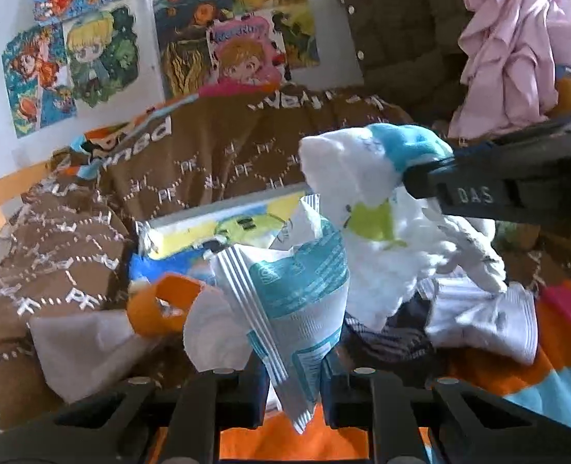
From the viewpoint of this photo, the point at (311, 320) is 12.5 cm away.
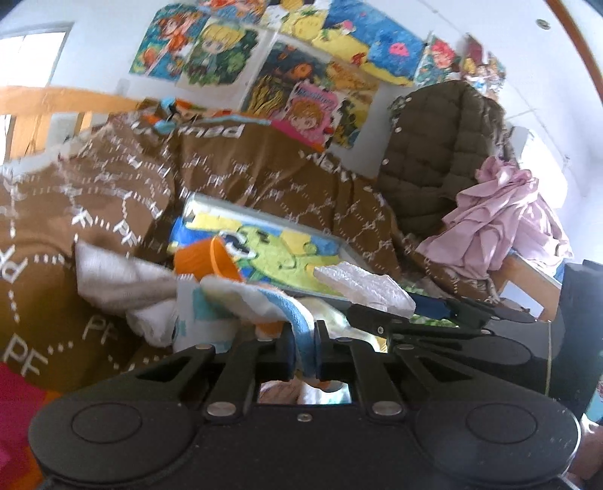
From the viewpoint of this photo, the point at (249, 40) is 90.9 cm away.
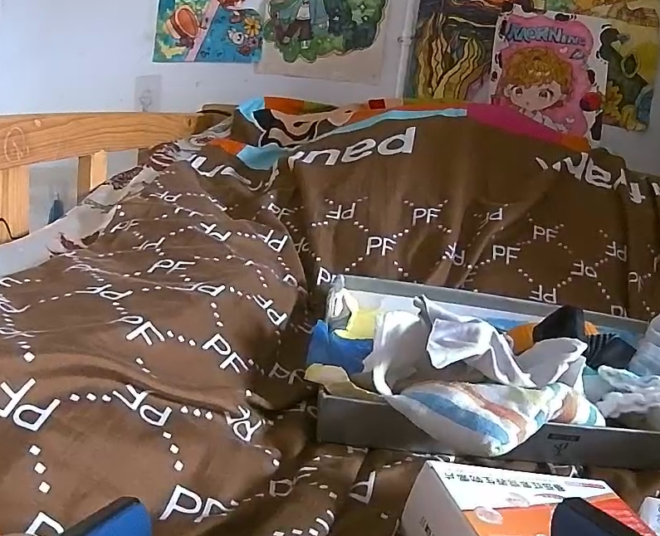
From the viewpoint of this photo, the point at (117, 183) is 81.5 cm away.
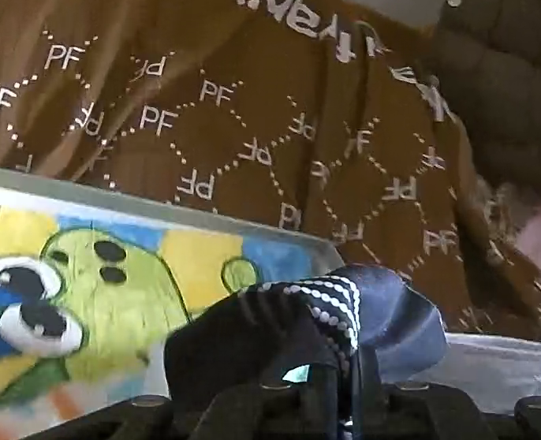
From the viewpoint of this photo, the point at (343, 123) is 62.0 cm away.
